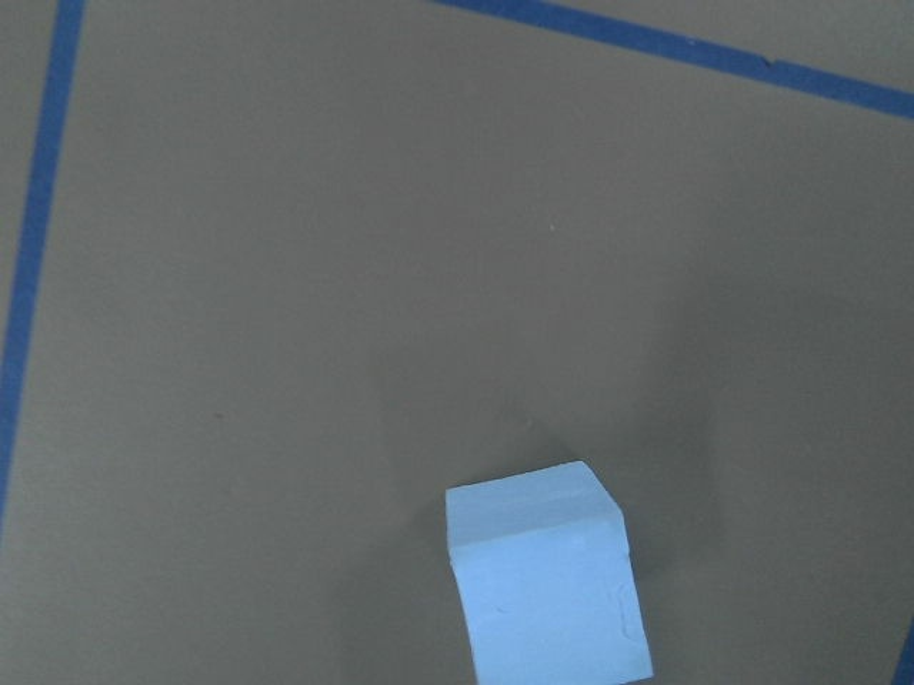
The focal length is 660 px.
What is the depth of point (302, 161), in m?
0.25
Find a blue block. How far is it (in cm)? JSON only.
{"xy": [537, 543], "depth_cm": 20.3}
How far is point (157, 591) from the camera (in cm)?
26.9
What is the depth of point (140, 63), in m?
0.24
